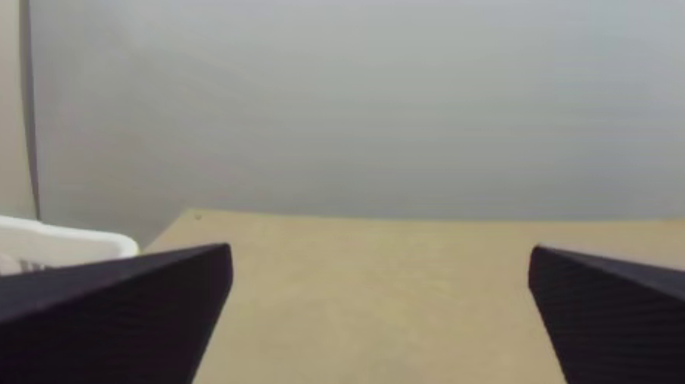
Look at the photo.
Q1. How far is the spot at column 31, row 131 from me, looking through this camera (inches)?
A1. 29.7 inches

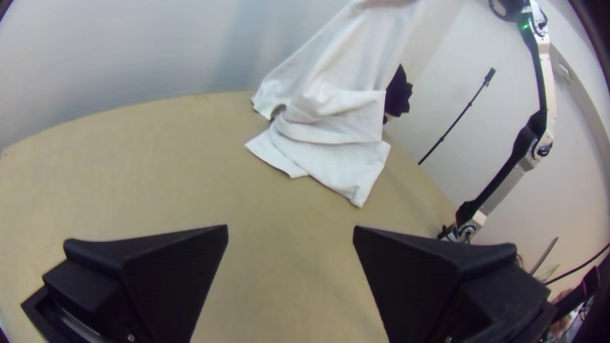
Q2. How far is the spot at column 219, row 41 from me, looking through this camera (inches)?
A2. 20.9 inches

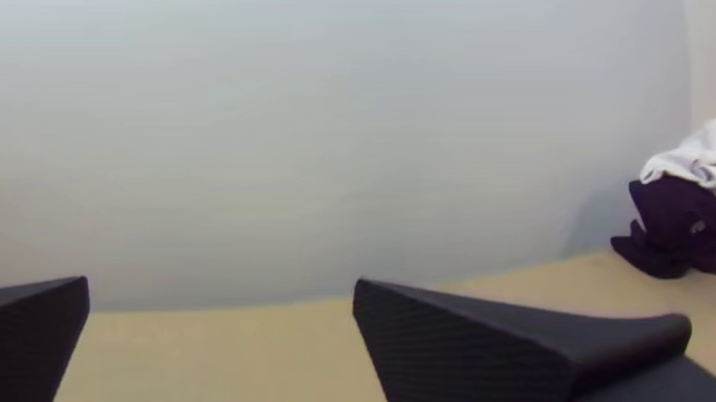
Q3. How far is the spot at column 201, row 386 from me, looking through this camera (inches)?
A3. 16.7 inches

